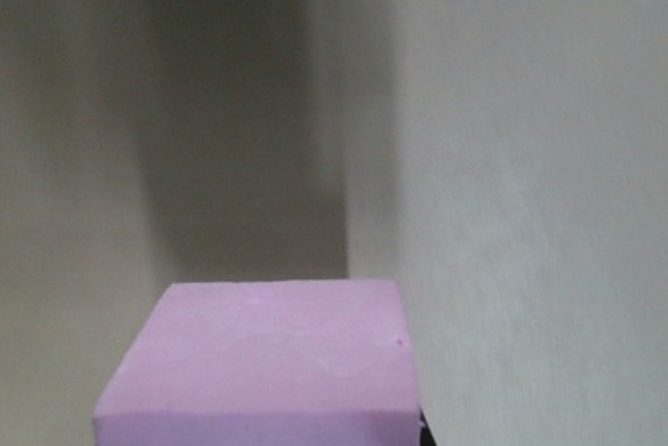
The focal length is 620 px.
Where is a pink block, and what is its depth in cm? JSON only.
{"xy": [259, 408], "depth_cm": 11.2}
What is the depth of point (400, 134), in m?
0.23
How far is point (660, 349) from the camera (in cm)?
23.2
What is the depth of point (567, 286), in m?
0.23
